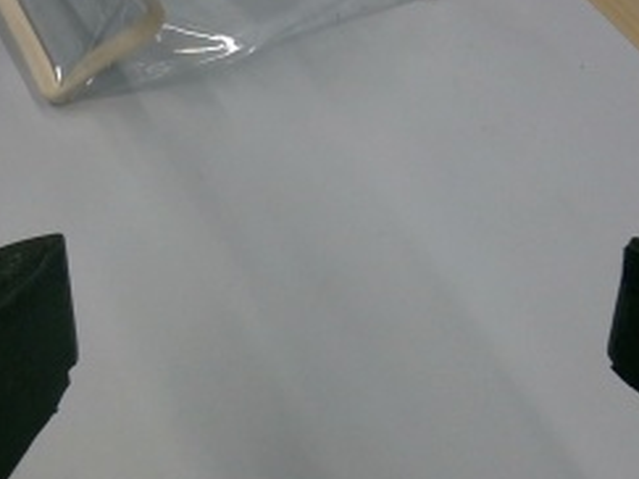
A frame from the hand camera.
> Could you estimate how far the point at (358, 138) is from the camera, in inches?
11.9
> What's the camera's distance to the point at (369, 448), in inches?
9.3
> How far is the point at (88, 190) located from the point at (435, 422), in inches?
7.3
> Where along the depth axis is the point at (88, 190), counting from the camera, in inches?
10.2
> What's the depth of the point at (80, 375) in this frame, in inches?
8.9
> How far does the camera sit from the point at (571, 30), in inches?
14.6
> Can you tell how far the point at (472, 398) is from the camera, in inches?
10.0
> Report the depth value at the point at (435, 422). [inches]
9.7
